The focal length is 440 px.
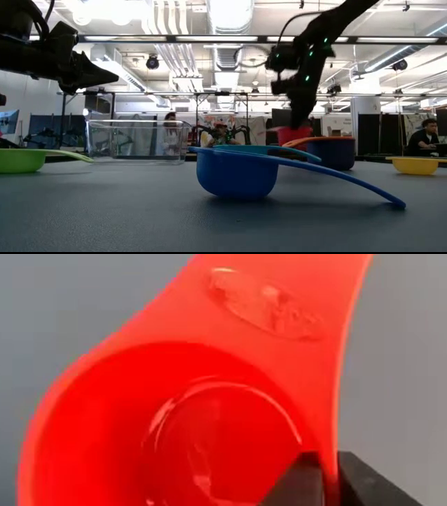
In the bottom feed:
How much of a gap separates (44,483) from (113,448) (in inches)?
0.81

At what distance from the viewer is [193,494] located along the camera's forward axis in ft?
0.451

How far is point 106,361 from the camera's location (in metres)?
0.124

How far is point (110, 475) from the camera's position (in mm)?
135

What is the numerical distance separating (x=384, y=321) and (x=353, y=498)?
140 mm

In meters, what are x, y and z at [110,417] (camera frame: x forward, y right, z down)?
(0.133, -0.032, 0.011)

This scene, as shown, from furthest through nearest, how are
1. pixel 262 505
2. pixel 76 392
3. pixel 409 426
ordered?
pixel 409 426 > pixel 76 392 > pixel 262 505

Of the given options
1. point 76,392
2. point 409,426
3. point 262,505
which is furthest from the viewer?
point 409,426

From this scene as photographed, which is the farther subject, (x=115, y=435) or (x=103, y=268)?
(x=103, y=268)

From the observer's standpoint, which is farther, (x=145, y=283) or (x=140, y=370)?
(x=145, y=283)

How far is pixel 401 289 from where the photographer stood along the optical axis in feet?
0.650

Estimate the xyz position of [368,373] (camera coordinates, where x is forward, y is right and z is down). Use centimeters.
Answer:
(19.9, 6.7, -0.3)

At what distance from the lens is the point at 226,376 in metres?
0.130

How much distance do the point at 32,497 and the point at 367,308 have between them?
0.153 m

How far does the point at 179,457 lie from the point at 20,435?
10.9 cm

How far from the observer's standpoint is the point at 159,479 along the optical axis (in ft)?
0.458

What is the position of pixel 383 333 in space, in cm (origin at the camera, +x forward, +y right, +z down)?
(19.9, 7.4, -2.2)

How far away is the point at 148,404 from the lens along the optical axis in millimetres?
137

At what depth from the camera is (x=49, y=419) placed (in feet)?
0.402

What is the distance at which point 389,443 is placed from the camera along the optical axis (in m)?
0.199

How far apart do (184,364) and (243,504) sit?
0.149 feet

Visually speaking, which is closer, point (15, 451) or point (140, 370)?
point (140, 370)

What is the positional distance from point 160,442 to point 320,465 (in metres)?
0.061
